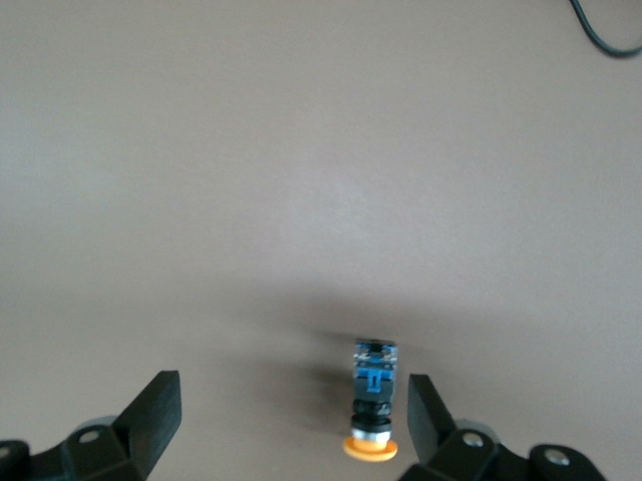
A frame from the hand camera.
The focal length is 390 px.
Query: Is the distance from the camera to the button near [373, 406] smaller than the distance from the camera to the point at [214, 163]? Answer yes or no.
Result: yes
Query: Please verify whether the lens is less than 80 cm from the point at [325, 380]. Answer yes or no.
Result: yes
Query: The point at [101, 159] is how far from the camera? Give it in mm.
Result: 335 mm from the camera.
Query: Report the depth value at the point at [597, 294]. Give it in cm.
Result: That's 29.0 cm.
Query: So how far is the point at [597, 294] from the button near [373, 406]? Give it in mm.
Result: About 189 mm, straight-line.
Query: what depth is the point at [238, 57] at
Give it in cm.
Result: 32.7 cm, roughly.
